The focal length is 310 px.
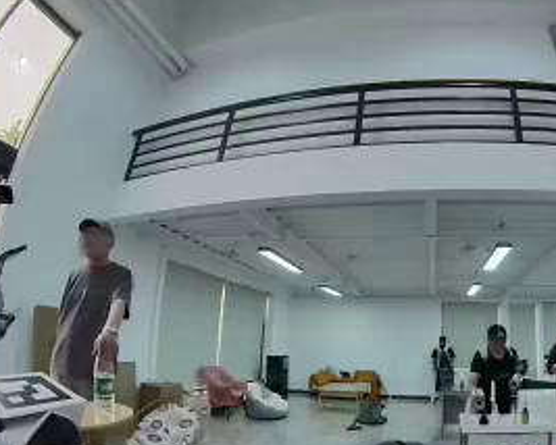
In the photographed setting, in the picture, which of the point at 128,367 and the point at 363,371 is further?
the point at 363,371

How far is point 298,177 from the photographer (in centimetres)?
273.3

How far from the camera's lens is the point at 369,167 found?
2.487 metres

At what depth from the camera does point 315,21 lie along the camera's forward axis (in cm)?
371.6

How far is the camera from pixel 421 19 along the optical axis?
3153 millimetres

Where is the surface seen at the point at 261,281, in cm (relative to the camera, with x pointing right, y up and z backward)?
(-34.6, -112.7, -626.0)

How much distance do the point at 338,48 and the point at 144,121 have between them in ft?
8.426

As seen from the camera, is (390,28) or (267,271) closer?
(390,28)

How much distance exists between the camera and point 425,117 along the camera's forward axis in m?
2.648

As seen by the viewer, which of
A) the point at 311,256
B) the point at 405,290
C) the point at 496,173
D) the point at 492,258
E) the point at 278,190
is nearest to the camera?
the point at 496,173

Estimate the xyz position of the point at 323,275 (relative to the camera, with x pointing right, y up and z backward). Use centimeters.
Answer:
(77.8, -93.1, -556.9)

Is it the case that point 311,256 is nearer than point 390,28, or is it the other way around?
point 390,28

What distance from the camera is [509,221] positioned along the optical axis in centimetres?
277.0

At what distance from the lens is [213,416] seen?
4.590 m

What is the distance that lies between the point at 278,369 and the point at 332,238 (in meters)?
3.177

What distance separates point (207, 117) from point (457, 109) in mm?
2644

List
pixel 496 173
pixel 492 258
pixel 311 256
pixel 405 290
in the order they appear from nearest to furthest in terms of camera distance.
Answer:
pixel 496 173 < pixel 492 258 < pixel 311 256 < pixel 405 290

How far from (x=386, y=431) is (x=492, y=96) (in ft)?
14.359

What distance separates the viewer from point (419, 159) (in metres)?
2.330

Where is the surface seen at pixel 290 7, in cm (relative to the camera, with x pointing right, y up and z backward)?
(-2.1, 261.6, -373.3)

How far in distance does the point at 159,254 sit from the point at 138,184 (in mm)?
1205

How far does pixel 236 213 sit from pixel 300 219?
72.0 centimetres

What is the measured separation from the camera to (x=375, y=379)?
16.965ft
